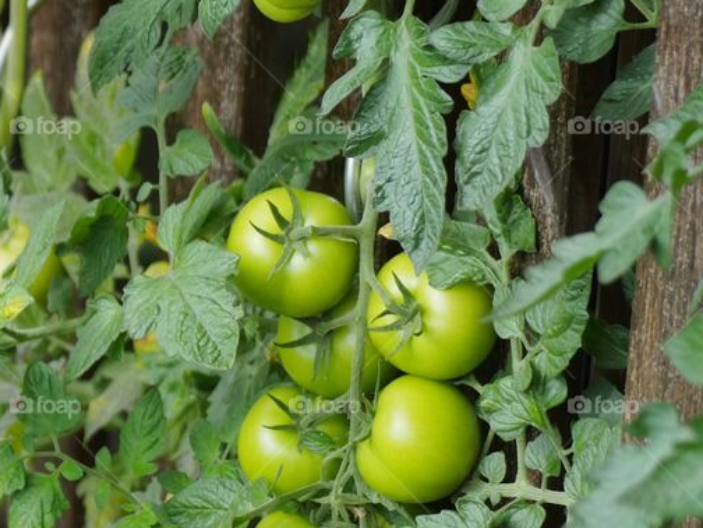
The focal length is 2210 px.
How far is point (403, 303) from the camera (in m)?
0.983
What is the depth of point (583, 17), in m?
0.957
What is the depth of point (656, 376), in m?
0.934
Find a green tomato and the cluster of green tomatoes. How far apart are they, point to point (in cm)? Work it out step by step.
Green tomato: at (428, 323), depth ≈ 98.2 cm
Cluster of green tomatoes: at (328, 398), depth ≈ 103.2 cm
Gap across the image ≈ 5.4 cm
Depth gap = 103.2 − 98.2 = 5.0 cm
Total distance = √(gap across the image² + depth gap²) = √(5.4² + 5.0²) = 7.4 cm
